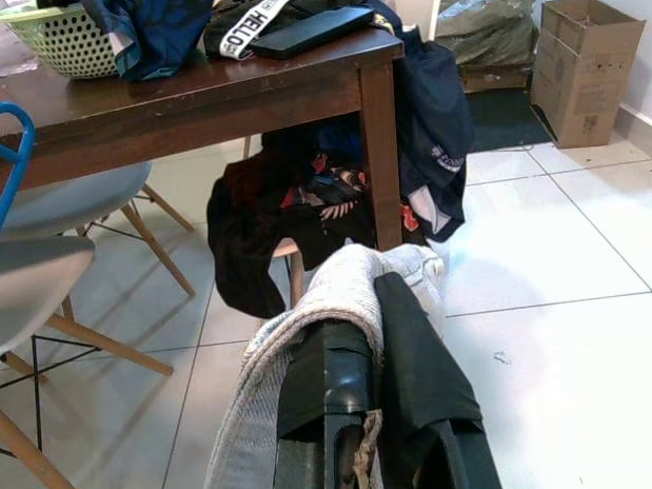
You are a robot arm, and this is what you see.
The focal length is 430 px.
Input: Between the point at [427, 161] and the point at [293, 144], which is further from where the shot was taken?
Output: The point at [293, 144].
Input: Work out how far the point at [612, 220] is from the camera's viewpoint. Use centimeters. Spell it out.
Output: One hundred fourteen centimetres.
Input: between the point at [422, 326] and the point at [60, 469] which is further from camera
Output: The point at [60, 469].
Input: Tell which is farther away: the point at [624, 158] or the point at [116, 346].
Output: The point at [624, 158].
